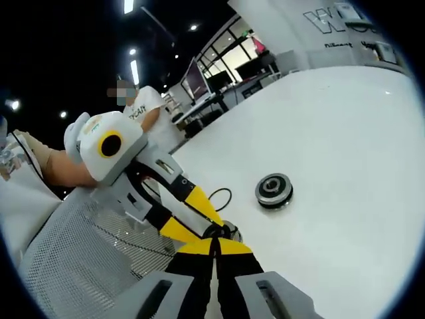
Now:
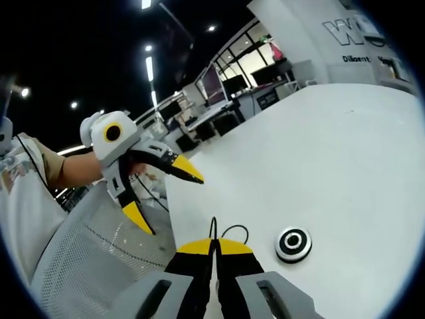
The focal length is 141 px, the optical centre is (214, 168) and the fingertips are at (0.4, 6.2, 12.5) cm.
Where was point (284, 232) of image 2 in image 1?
[263, 180]
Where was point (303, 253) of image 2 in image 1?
[283, 196]
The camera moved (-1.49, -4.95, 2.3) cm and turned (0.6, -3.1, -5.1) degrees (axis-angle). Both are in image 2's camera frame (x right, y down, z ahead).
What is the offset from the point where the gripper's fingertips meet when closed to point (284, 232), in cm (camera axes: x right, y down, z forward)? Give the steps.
Same point in image 1: (263, 180)
Lens distortion: too large to triangulate
Depth ≈ 13.2 cm
Right of the camera ≈ 7.9 cm
Down from the camera ≈ 7.2 cm
Offset = (right, down, depth) - fingertips = (7.9, 7.2, 13.2) - (0.4, 6.2, 12.5) = (7.5, 1.0, 0.7) cm
Between the fingers? no
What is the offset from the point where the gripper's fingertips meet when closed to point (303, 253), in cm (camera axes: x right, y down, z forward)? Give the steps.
Same point in image 1: (283, 196)
Lens distortion: too large to triangulate
Depth ≈ 10.0 cm
Right of the camera ≈ 8.8 cm
Down from the camera ≈ 8.4 cm
Offset = (right, down, depth) - fingertips = (8.8, 8.4, 10.0) - (0.4, 6.2, 12.5) = (8.4, 2.2, -2.5) cm
Between the fingers? no
